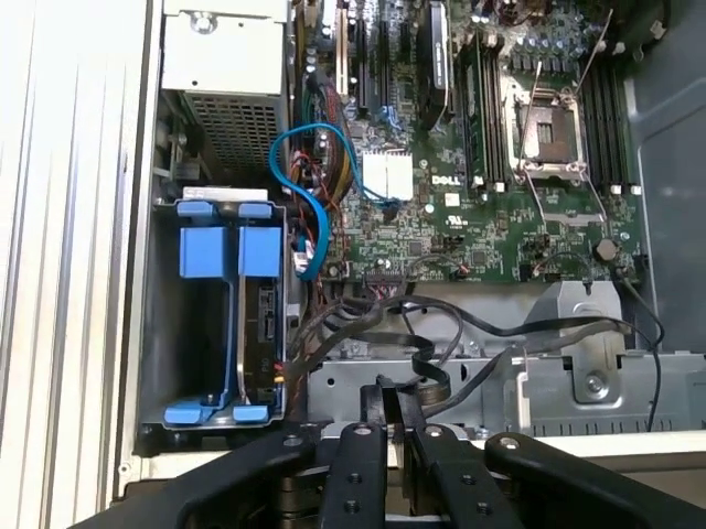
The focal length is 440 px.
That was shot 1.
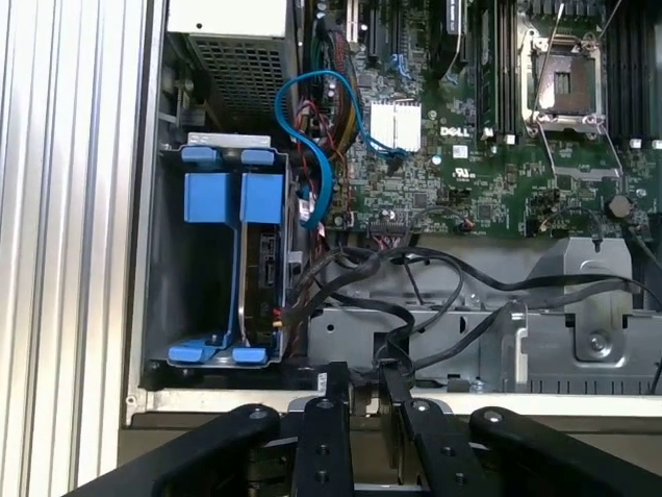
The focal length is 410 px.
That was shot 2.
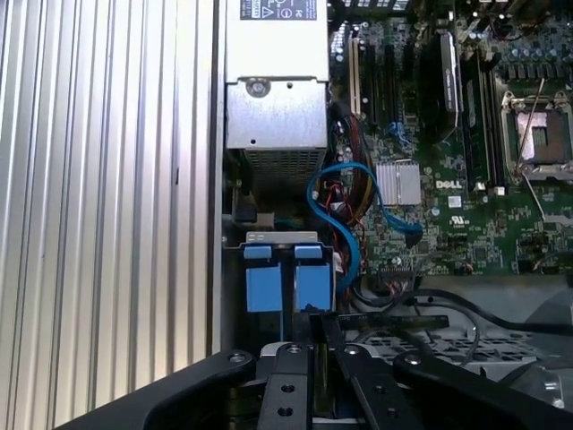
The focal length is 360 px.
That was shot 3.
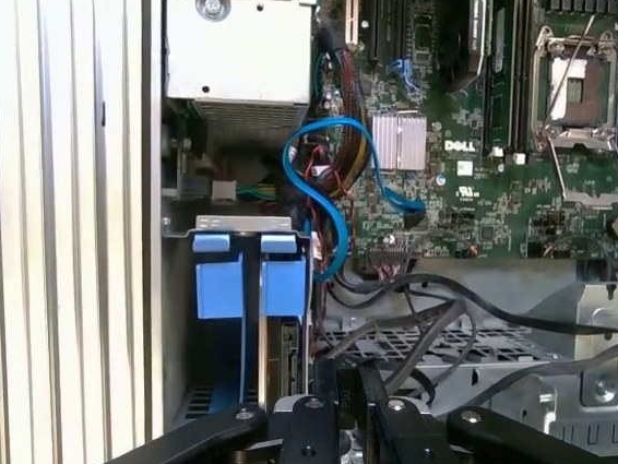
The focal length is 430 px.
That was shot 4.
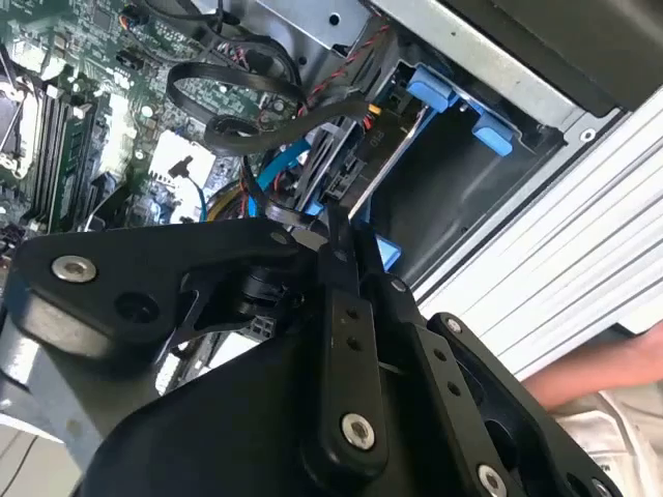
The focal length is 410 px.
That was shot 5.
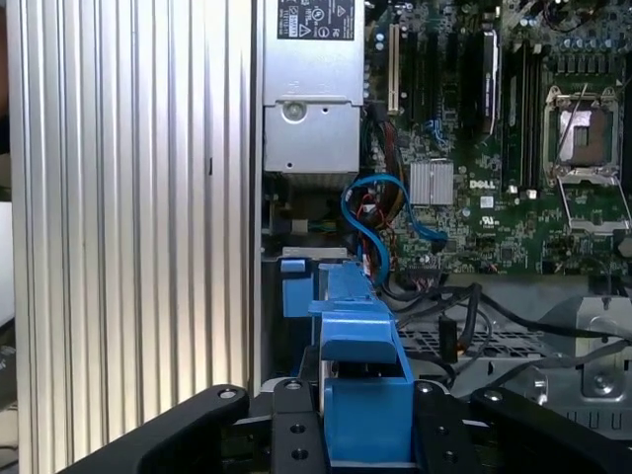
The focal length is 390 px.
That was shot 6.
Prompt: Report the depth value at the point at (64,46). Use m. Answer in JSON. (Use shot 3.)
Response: {"estimate_m": 0.397}

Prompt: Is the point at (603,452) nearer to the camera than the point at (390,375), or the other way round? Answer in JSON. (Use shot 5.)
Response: {"estimate": "point at (390,375)"}

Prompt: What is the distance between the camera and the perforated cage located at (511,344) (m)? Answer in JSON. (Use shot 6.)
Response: {"estimate_m": 0.366}

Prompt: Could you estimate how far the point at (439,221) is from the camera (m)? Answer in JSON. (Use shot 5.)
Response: {"estimate_m": 0.216}

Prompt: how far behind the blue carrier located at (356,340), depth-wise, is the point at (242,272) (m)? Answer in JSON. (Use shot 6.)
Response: {"estimate_m": 0.309}

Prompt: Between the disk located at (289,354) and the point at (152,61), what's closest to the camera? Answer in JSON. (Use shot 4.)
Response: {"estimate": "point at (152,61)"}

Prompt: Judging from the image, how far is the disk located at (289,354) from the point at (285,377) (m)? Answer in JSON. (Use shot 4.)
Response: {"estimate_m": 0.011}

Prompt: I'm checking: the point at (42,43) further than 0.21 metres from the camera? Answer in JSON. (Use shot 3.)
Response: {"estimate": true}

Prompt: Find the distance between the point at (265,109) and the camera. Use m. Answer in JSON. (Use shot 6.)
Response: {"estimate_m": 0.252}

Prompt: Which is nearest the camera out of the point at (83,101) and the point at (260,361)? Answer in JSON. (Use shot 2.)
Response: {"estimate": "point at (260,361)"}

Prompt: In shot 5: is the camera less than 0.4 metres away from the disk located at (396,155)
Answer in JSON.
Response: {"estimate": true}

